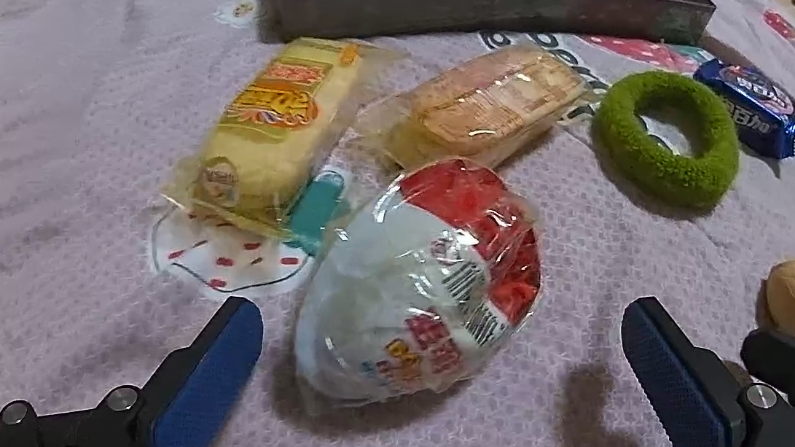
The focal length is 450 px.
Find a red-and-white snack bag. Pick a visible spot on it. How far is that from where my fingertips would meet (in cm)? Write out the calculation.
Where the fingertips would meet: at (445, 290), depth ≈ 13.1 cm
Red-and-white snack bag: at (425, 279), depth ≈ 8.9 cm
Forward = object depth − fingertip depth = 8.9 − 13.1 = -4.2 cm
Right of the fingertips ≈ -0.4 cm
Down from the fingertips ≈ -1.3 cm
Distance = √(forward² + right² + down²) = √((-4.2)² + (-0.4)² + (-1.3)²) = 4.4 cm
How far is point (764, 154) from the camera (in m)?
0.20
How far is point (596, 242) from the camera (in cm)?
15.3
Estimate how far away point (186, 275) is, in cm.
11.8
